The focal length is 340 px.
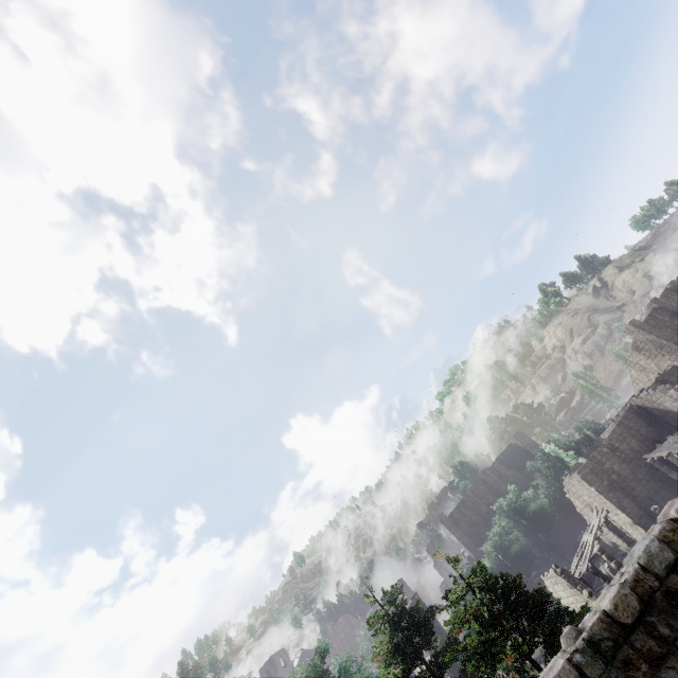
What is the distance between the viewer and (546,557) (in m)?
45.1

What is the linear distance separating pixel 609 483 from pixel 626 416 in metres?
7.44

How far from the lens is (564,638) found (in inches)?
251

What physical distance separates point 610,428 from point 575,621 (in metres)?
32.5

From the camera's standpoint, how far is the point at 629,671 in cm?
573

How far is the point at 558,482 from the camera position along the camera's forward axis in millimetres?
42281

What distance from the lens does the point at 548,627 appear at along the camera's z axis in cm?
1062

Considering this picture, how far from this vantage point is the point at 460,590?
1274cm

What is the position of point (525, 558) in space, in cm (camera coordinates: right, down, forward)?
(2094, 2462, 3797)

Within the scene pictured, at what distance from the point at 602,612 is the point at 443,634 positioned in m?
38.7

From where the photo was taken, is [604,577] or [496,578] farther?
[604,577]

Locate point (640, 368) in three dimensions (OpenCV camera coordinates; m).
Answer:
(36.34, 3.51, 40.88)

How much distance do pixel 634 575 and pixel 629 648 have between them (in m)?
1.18

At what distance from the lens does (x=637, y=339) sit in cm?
3922

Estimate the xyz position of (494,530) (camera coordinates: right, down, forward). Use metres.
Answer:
(19.43, 23.94, 42.44)

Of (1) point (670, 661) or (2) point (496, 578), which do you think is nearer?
(1) point (670, 661)

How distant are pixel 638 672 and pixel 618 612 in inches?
30.7

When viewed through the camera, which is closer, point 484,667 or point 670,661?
point 670,661

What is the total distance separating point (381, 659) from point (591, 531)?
19596mm

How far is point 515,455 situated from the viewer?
60562 mm

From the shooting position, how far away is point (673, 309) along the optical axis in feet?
128

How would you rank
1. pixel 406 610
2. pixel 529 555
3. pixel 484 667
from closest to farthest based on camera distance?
pixel 484 667
pixel 406 610
pixel 529 555

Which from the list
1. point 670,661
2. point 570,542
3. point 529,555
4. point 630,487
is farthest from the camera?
point 570,542
